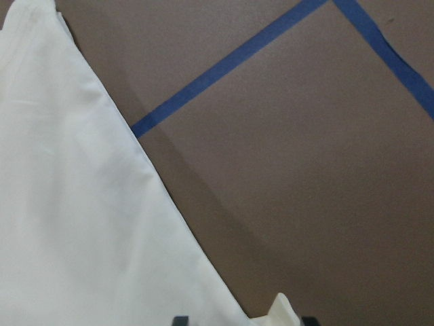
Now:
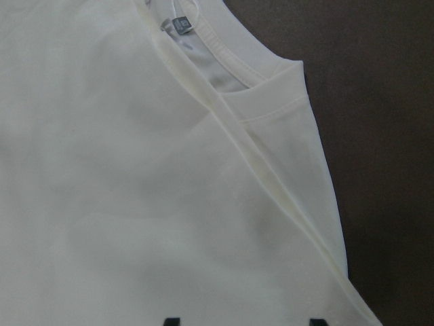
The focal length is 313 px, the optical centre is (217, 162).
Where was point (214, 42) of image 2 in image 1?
out of view
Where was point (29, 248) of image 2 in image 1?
out of view
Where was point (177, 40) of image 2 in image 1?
out of view
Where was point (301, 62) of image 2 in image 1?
out of view
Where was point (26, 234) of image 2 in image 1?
out of view
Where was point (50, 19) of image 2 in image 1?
out of view
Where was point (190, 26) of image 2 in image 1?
out of view
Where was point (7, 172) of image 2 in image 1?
out of view
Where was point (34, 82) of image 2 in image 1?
out of view
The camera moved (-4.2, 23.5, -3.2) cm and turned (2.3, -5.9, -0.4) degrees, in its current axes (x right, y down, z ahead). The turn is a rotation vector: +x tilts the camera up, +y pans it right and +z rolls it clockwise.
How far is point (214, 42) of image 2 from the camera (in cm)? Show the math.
Match in image 1: out of view, so can't triangulate
Estimated depth ≈ 20.9 cm
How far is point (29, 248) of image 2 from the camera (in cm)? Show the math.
Match in image 1: out of view, so can't triangulate
Estimated depth ≈ 25.1 cm
